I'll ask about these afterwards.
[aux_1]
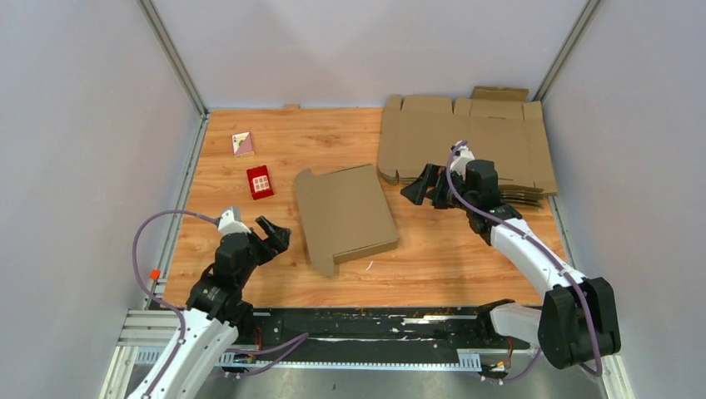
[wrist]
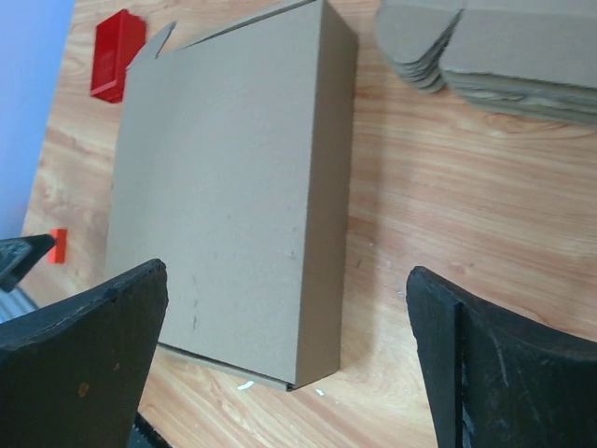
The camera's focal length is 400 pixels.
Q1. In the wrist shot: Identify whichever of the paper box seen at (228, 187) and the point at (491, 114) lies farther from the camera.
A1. The paper box seen at (228, 187).

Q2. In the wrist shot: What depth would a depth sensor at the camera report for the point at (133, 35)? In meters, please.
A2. About 0.493 metres.

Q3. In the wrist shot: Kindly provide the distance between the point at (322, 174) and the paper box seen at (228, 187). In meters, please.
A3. About 0.073 metres.

